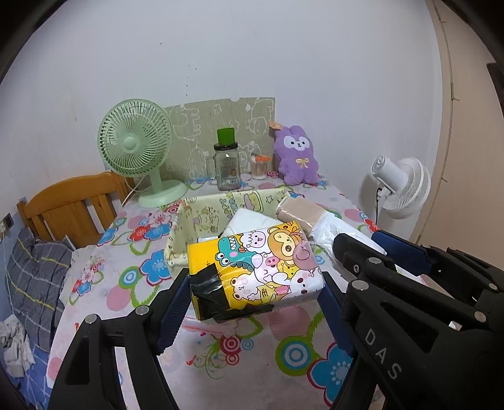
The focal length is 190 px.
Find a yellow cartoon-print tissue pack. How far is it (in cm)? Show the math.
Position in the image: (258, 268)
Edge pixels: (244, 232), (263, 313)
Span in the image = √((263 - 244)² + (313 - 232)²) = 83 px
Actual span ≈ 4.9 cm
Distance from the camera = focal length × actual span / span in the image = 190 × 4.9 / 83 = 11.2 cm
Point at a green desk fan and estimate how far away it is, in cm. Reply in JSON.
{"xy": [135, 145], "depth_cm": 38.5}
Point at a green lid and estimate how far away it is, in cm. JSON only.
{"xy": [226, 137], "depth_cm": 51.4}
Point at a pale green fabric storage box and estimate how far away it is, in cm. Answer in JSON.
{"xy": [186, 233], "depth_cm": 31.1}
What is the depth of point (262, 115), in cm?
61.1
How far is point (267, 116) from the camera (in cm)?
61.6
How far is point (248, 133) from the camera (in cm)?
64.1
